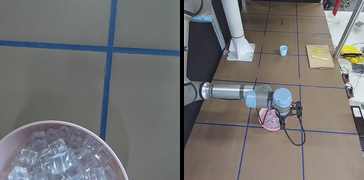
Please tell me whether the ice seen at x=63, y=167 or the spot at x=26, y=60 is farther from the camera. spot at x=26, y=60
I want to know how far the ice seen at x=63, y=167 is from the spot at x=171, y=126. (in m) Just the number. 0.187
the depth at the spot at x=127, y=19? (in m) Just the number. 0.358
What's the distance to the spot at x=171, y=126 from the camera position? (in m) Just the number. 0.349
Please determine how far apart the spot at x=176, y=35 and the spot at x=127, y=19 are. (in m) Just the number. 0.086
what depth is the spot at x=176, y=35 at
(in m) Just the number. 0.350
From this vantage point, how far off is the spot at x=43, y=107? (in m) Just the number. 0.370
